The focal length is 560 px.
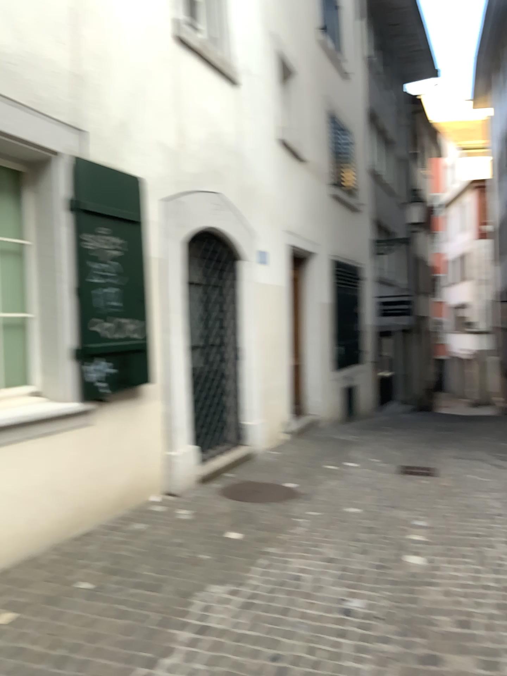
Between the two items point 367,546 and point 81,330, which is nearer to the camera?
point 367,546

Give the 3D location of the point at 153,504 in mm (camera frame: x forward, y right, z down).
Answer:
(4516, -794, 1389)

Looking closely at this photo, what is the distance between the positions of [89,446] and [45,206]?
1698 millimetres

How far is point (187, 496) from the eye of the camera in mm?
4773

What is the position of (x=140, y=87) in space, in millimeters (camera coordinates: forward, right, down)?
(4582, -912, -1975)

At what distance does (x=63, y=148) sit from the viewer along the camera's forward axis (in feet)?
12.6

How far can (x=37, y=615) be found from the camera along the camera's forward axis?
272 centimetres

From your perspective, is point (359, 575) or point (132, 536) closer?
point (359, 575)

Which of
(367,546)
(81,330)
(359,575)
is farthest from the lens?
(81,330)

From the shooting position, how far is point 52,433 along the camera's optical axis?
370cm

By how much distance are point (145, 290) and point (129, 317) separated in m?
0.46

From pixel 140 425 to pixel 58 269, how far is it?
147 cm

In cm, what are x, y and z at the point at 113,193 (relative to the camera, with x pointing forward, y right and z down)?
(417, -103, -102)

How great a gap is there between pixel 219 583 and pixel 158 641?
616 mm

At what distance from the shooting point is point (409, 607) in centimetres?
278

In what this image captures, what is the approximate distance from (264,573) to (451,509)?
6.04 ft

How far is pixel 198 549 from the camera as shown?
3566 mm

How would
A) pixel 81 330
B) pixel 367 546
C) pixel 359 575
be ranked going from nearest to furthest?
pixel 359 575
pixel 367 546
pixel 81 330

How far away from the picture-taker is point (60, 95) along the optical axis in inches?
149

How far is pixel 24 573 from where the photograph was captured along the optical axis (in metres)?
3.23

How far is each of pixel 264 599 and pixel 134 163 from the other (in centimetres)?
331

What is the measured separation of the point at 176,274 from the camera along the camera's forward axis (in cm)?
500

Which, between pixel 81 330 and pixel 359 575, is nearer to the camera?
pixel 359 575
